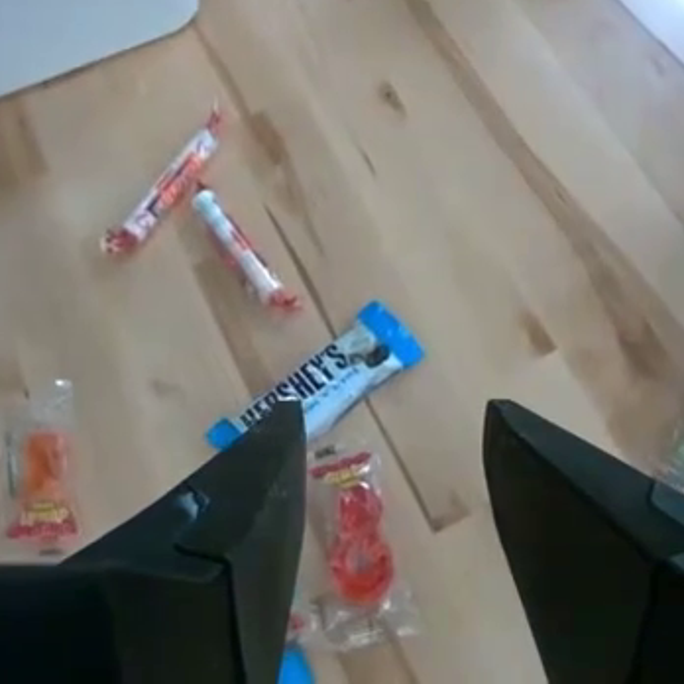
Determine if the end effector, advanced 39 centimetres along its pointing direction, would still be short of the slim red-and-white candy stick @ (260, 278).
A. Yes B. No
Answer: B. No
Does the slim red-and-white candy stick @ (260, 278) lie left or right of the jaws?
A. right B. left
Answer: B. left
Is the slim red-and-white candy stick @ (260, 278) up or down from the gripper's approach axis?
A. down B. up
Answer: A. down
